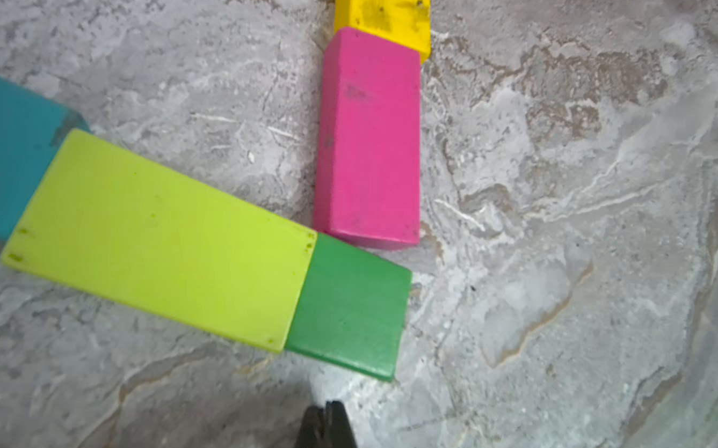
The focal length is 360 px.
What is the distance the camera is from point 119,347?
8.1cm

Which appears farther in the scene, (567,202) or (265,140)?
(567,202)

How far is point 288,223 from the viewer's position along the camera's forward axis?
0.289 ft

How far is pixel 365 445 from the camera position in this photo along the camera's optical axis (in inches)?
4.09

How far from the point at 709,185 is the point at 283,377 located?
0.790 feet

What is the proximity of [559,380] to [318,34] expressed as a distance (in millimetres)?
143

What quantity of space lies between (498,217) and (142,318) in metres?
0.120

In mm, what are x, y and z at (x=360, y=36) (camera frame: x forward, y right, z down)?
(107, 0, -53)

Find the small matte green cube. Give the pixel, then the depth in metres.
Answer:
(348, 317), 0.091 metres

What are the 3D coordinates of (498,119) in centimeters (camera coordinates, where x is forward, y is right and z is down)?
(14.8, 5.4, -3.9)

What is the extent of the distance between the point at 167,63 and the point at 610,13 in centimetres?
21.7

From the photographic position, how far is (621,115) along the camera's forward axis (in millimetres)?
185

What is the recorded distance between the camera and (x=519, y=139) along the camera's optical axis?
152mm

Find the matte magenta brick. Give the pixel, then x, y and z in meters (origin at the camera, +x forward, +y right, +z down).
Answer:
[367, 140], at (0.103, 0.002, -0.022)

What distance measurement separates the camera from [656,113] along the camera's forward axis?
19.9 cm

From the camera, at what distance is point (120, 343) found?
0.265 ft

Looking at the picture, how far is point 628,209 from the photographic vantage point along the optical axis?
0.175m

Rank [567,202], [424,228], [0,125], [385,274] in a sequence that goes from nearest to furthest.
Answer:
1. [0,125]
2. [385,274]
3. [424,228]
4. [567,202]

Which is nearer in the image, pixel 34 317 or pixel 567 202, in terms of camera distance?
pixel 34 317
